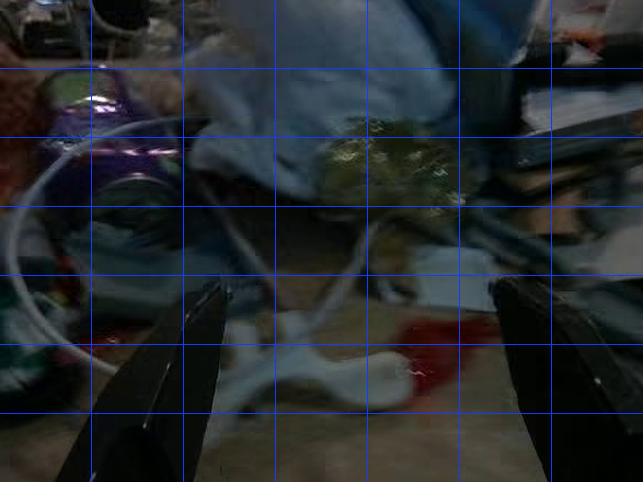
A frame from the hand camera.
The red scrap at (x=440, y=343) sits 0.224 m from the camera.
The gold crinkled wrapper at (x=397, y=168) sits 0.252 m from the camera.
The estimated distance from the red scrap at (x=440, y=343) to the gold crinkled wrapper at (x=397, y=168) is 0.099 m.
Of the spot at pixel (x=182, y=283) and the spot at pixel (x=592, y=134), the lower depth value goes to the spot at pixel (x=182, y=283).
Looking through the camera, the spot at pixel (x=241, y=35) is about 0.254 m away.
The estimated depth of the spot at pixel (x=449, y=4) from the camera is 0.261 m.
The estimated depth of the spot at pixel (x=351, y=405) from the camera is 0.191 m.
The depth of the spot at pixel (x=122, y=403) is 0.067 m.
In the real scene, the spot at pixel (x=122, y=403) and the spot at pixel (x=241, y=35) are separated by 0.234 m, point to point.
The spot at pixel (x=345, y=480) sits 0.167 m from the camera.
